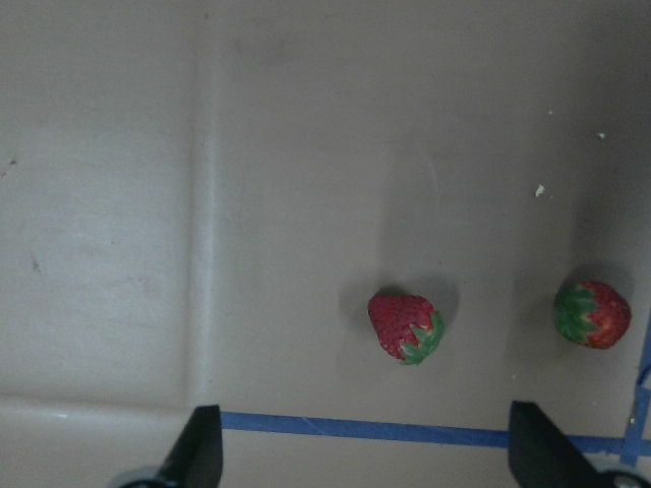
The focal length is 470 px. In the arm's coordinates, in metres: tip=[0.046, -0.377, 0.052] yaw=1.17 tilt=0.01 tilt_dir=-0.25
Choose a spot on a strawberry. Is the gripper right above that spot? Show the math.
Strawberry: at (408, 325)
Where the gripper would land: (351, 337)
Offset right in the image ≈ 0.025 m
Offset up in the image ≈ 0.014 m
Image right, in the arm's axes = (cos(yaw), sin(yaw)) = (cos(1.17), sin(1.17)) = (0.390, 0.921)
Image up, in the arm's axes = (-sin(yaw), cos(yaw)) = (-0.921, 0.390)
Move = offset right * image right + offset up * image up = 0.025 * (0.390, 0.921) + 0.014 * (-0.921, 0.390) = (-0.003, 0.028) m
New position = tip + move = (0.046, -0.377) + (-0.003, 0.028) = (0.043, -0.349) m
Length of the move = sqrt((-0.003)^2 + 0.028^2) = 0.028 m
Lined up (within 0.02 m)? 0.028 >= 0.02, so no
